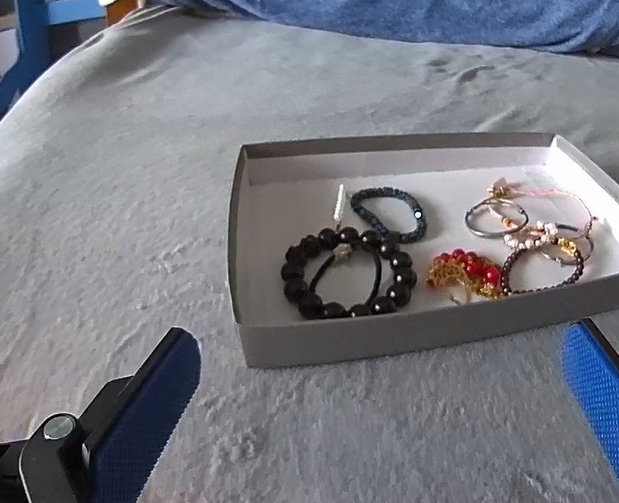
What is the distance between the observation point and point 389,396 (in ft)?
0.71

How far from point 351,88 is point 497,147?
0.755ft

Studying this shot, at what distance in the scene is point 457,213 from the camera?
33.5cm

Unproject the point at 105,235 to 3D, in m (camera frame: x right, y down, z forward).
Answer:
(-0.154, -0.008, 0.316)

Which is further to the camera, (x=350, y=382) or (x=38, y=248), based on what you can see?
(x=38, y=248)

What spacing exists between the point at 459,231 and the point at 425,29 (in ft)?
2.26

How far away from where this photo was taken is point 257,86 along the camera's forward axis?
552 mm

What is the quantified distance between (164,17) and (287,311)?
76.7 centimetres

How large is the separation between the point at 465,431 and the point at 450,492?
34mm

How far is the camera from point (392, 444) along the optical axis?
19.7 cm

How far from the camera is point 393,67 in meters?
0.61

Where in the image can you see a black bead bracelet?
[309,298]

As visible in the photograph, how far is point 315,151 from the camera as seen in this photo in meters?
0.36

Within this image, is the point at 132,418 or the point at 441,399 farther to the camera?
the point at 441,399

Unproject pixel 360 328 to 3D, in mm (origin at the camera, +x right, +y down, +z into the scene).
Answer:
(24, 37, 214)

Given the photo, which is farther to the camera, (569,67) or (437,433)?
(569,67)

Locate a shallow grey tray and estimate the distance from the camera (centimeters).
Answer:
(455, 334), 23.0 centimeters

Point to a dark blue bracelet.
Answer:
[364, 204]

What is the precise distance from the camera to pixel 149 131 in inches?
17.75

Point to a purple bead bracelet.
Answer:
[529, 287]

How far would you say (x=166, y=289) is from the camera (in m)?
0.28
